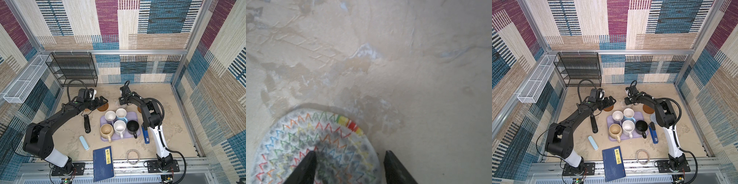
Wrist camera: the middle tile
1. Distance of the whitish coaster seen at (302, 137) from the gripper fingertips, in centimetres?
That's about 4.1 cm.
